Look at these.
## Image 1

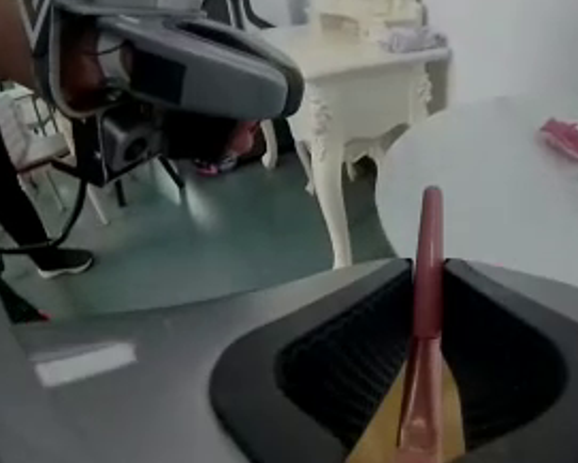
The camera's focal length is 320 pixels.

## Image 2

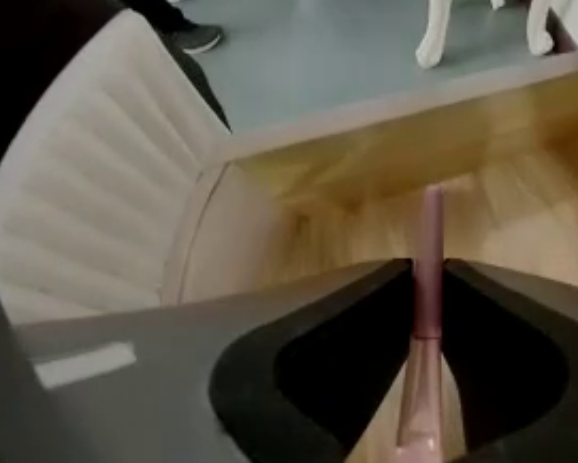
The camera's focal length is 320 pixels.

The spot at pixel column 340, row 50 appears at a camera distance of 37 inches.
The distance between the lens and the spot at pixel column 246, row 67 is 42 inches.
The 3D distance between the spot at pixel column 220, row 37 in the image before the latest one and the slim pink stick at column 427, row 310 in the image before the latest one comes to 7 inches.
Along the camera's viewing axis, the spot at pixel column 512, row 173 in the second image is 8 inches out.
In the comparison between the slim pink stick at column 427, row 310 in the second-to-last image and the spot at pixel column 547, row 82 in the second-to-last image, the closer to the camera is the slim pink stick at column 427, row 310 in the second-to-last image.
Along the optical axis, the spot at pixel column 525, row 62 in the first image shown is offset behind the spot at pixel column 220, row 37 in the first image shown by 14 inches.
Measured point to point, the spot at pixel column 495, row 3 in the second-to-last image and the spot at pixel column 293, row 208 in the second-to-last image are 50 inches apart.
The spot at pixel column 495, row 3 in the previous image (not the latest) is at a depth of 21 inches.
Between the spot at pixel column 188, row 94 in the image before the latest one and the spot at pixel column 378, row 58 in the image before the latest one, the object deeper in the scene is the spot at pixel column 378, row 58 in the image before the latest one.
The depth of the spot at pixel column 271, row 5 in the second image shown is 45 inches.
